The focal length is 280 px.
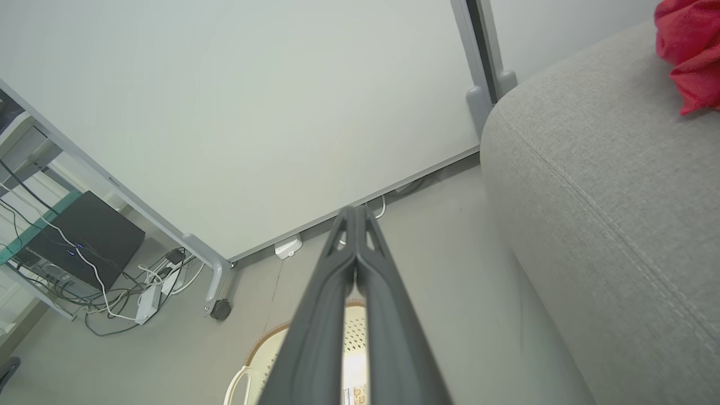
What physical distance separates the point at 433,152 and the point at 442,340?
469 millimetres

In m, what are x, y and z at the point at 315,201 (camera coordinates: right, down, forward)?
(-0.129, 0.003, 0.842)

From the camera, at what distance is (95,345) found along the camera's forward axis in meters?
1.184

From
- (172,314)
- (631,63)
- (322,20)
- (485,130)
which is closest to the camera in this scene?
(631,63)

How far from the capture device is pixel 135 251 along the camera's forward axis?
1.871 metres

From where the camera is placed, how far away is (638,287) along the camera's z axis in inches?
6.94

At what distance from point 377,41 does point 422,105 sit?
183 millimetres

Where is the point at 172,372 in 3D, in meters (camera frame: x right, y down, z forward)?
(-0.572, 0.530, 0.824)

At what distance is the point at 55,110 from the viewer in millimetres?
632

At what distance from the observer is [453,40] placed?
1.946ft

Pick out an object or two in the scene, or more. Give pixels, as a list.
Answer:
- greenish glass shelf (39, 228)

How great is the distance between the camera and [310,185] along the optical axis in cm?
80.6

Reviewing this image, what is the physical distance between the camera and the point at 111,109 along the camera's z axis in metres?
0.640

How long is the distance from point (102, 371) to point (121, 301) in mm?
441

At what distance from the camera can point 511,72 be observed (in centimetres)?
63.6

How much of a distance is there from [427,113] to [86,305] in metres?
2.146

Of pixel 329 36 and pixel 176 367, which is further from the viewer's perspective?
pixel 176 367

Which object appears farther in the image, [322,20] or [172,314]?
[172,314]
